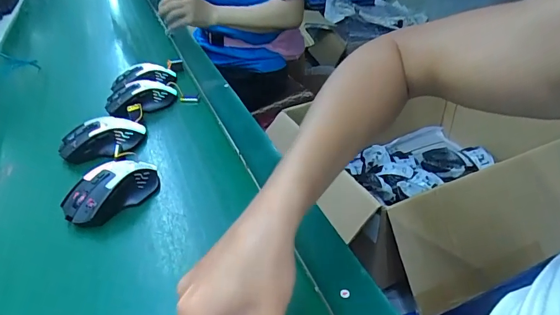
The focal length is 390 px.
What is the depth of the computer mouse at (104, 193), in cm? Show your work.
Edge pixels: (64, 214), (155, 166)
True span ≈ 12.5 cm
Span in the image = √((155 − 64)² + (214 − 166)²) = 103 px
Distance = focal length × true span ÷ span in the image = 390 × 12.5 ÷ 103 = 47.3 cm
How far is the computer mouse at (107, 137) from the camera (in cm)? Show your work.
Edge pixels: (59, 146), (146, 129)
True span ≈ 12.9 cm
Span in the image = √((146 − 59)² + (146 − 129)²) = 89 px
Distance = focal length × true span ÷ span in the image = 390 × 12.9 ÷ 89 = 56.5 cm
